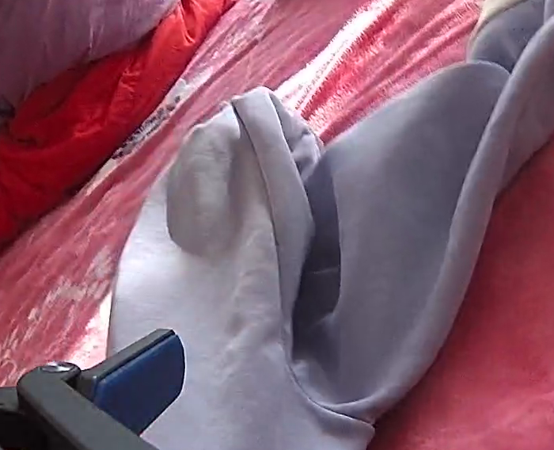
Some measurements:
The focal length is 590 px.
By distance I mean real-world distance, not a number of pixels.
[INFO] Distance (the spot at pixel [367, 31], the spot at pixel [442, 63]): 12 cm.
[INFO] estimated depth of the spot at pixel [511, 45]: 30 cm.
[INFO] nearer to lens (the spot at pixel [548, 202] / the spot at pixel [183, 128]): The spot at pixel [548, 202].
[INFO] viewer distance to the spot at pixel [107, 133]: 81 cm.
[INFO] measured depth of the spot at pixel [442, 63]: 37 cm.
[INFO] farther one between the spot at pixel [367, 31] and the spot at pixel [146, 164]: The spot at pixel [146, 164].
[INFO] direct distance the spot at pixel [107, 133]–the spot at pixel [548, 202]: 69 cm.
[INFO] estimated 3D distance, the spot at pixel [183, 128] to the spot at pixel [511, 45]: 42 cm.
